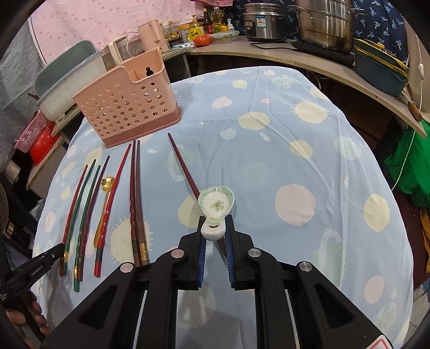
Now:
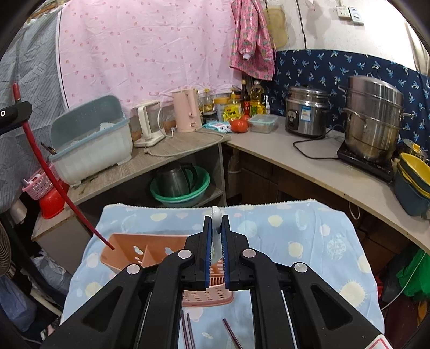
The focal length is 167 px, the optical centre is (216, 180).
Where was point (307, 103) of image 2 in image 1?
[262, 13]
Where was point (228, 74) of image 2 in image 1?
[189, 7]
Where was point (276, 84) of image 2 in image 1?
[238, 9]
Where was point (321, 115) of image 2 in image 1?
[277, 22]
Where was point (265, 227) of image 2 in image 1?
[213, 76]
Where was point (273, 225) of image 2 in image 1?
[220, 75]
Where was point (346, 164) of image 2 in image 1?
[302, 52]
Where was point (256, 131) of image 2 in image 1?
[218, 43]
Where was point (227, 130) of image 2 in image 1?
[191, 46]
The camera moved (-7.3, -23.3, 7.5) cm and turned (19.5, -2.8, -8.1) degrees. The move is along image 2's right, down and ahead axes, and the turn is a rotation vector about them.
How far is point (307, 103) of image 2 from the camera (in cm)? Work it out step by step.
Match in image 1: (262, 13)
Lens distortion: too large to triangulate
Depth ≈ 65.9 cm
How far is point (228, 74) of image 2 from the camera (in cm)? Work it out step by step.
Match in image 1: (189, 7)
Lens distortion: too large to triangulate
Depth ≈ 104.2 cm
